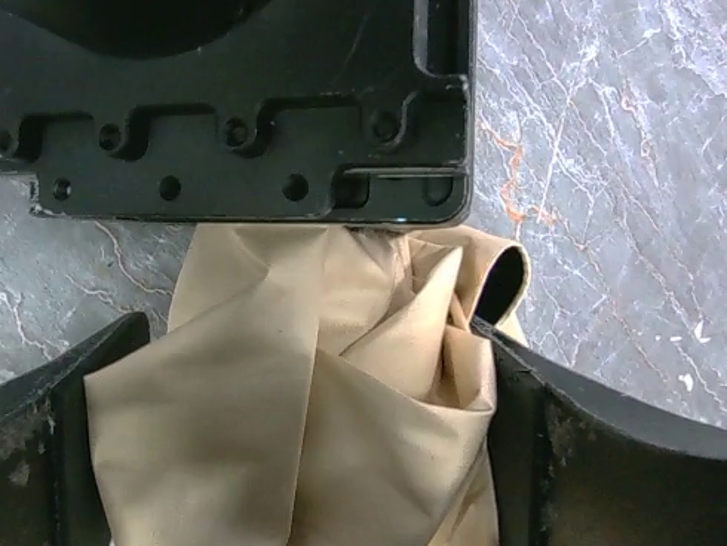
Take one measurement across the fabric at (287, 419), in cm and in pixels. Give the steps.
Physical size ≈ 7.7 cm
Edges: (89, 419), (490, 419)
Apparent size = 490 − 89 = 401 px
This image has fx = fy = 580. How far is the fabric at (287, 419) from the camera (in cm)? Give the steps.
Depth = focal length × physical size / apparent size = 580 × 7.7 / 401 = 11.1 cm
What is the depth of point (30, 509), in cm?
8.7
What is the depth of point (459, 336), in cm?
12.9
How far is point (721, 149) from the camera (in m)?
0.285
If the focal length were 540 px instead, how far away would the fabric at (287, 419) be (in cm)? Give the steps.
Depth = focal length × physical size / apparent size = 540 × 7.7 / 401 = 10.4 cm
